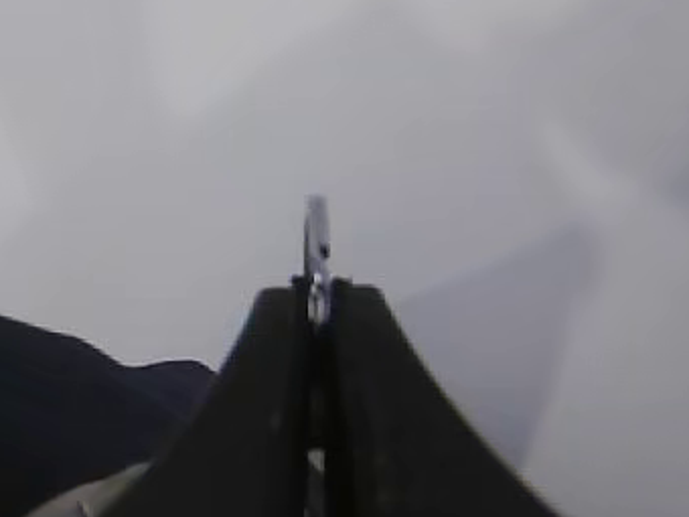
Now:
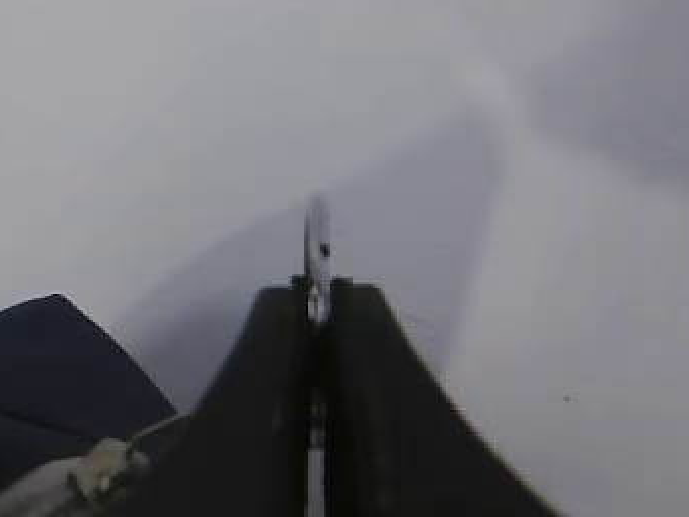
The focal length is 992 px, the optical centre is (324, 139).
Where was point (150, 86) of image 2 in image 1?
[294, 220]
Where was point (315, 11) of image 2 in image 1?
[444, 168]
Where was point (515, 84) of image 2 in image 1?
[621, 245]
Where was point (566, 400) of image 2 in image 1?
out of view
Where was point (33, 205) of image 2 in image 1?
[184, 315]
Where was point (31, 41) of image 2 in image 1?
[186, 172]
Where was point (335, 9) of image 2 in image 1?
[462, 168]
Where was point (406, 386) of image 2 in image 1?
on the gripper
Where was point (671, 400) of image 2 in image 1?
out of view
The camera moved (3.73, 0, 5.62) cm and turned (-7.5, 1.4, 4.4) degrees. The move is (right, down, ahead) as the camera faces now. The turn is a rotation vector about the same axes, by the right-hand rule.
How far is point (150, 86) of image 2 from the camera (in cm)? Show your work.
Same point in image 1: (294, 220)
Lens distortion: small
Corrected for the turn = (294, 220) rotated by (7.5, -1.4, -4.4) degrees = (271, 93)
Parallax in x = 271 - 150 = 121 px
Pixels from centre = 271 - 324 = -53 px
Depth = (focal length · move right - pixels from centre · move ahead) / parallax = (992 · 3.73 - (-53) · 5.62) / 121 = (3700.16 - (-297.86)) / 121 = 3998.02 / 121 = 33.0 cm
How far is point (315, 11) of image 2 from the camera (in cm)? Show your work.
Same point in image 1: (444, 168)
Lens distortion: small
Corrected for the turn = (444, 168) rotated by (7.5, -1.4, -4.4) degrees = (417, 30)
Parallax in x = 417 - 315 = 102 px
Pixels from centre = 417 - 324 = 93 px
Depth = (focal length · move right - pixels from centre · move ahead) / parallax = (992 · 3.73 - 93 · 5.62) / 102 = (3700.16 - 522.66) / 102 = 3177.5 / 102 = 31.2 cm
